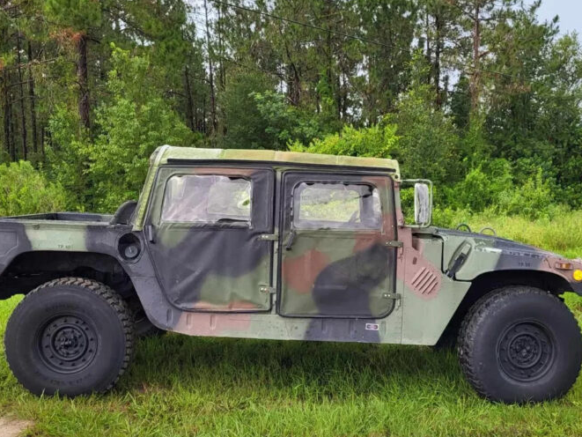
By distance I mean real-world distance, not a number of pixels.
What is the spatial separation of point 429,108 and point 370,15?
5826 mm

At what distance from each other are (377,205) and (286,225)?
26.6 inches

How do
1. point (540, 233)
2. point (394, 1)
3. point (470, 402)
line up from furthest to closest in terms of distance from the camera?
point (394, 1), point (540, 233), point (470, 402)

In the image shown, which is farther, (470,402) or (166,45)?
(166,45)

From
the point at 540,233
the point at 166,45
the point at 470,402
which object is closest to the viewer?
the point at 470,402

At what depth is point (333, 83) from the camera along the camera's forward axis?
29855 millimetres

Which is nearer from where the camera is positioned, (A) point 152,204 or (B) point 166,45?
(A) point 152,204

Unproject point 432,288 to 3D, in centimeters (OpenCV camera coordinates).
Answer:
(103, 50, 426)

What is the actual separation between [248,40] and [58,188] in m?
18.6

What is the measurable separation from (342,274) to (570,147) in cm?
3154

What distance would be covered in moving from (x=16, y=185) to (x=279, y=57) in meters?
18.5

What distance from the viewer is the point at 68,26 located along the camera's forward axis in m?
18.0

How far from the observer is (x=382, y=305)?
167 inches

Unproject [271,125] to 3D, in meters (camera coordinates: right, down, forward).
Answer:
(-0.86, -4.23, 27.12)

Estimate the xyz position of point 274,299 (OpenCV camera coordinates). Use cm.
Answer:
(-12, 58, 429)

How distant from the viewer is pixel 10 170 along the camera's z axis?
1473 centimetres

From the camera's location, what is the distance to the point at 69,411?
163 inches

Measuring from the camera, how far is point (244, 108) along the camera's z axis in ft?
89.2

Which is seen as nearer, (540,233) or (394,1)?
(540,233)

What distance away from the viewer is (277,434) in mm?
3729

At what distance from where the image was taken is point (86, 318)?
4.42 meters

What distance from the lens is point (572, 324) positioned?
4178 mm

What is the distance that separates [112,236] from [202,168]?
825mm
